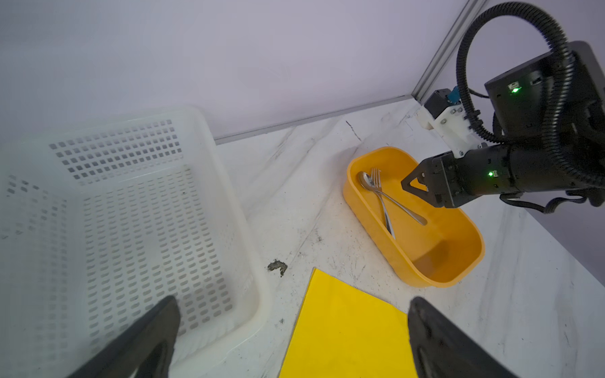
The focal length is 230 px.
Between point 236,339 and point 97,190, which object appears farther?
point 97,190

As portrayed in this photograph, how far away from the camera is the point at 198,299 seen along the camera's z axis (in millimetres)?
330

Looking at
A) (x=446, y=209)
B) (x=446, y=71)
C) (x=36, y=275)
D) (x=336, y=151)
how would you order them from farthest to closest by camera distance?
1. (x=446, y=71)
2. (x=336, y=151)
3. (x=446, y=209)
4. (x=36, y=275)

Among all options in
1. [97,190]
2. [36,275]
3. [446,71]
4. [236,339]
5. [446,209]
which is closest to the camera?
[236,339]

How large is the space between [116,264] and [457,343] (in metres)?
0.419

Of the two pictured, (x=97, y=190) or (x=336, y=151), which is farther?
(x=336, y=151)

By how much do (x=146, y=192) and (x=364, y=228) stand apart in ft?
1.317

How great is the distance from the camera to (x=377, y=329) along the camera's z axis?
35.7 cm

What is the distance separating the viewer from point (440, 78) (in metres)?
0.688

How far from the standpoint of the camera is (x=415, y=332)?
93 millimetres

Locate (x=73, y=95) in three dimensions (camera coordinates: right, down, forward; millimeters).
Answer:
(-344, -132, 327)

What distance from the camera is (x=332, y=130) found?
57.1 cm

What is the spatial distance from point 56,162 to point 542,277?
865 mm

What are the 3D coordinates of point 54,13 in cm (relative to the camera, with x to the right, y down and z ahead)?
(-29.9, -19.9, 25.8)

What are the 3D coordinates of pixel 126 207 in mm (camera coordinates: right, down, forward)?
(-296, 29, 378)

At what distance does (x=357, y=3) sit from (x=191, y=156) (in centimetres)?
41.9

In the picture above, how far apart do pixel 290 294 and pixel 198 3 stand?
1.398 feet

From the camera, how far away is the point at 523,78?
0.214 metres

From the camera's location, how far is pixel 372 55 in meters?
0.544

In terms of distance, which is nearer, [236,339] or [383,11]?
[236,339]

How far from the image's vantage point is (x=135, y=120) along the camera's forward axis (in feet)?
1.158

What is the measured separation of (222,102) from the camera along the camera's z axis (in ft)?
1.486

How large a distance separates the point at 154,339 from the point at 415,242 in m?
0.458
